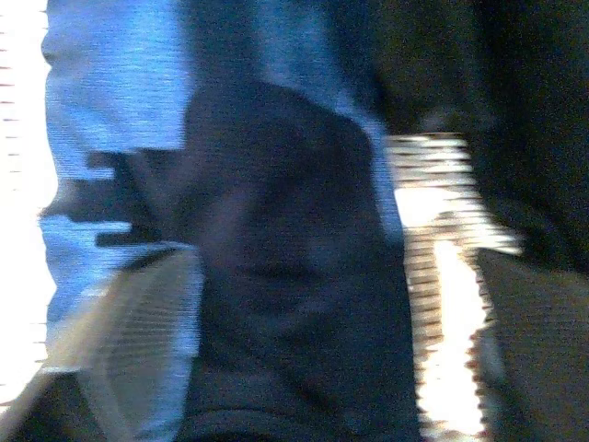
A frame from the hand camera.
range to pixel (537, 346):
6 cm
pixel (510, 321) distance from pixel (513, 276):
1 cm
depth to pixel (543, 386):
6 cm
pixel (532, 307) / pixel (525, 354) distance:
1 cm
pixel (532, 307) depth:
6 cm
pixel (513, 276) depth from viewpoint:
7 cm
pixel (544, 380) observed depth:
6 cm
